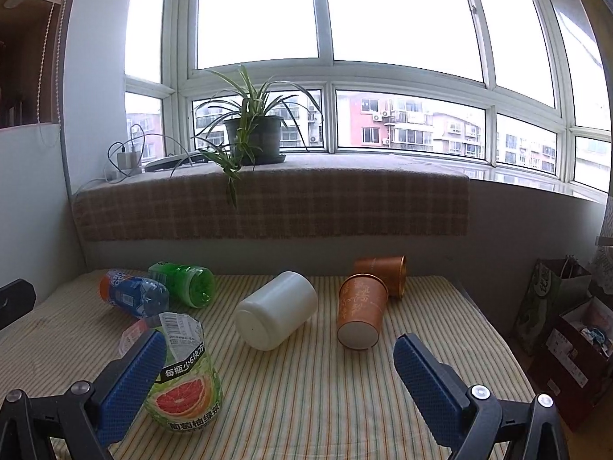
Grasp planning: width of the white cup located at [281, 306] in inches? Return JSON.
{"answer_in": 2.7}
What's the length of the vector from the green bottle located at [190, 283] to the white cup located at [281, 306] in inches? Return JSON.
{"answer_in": 6.1}
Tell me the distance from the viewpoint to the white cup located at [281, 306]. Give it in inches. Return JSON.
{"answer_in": 12.7}
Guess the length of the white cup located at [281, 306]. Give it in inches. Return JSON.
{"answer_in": 4.5}
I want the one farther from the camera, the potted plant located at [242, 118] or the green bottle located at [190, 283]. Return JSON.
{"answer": "potted plant"}
